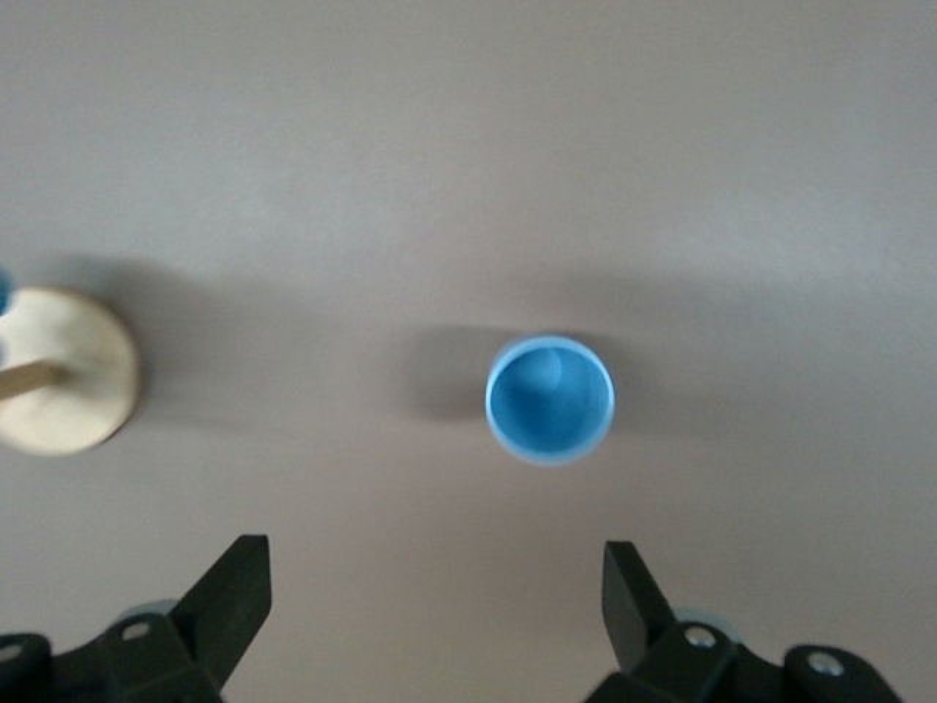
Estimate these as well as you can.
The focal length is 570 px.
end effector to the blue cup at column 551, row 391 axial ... 11.2 inches
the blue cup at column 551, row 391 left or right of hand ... Right
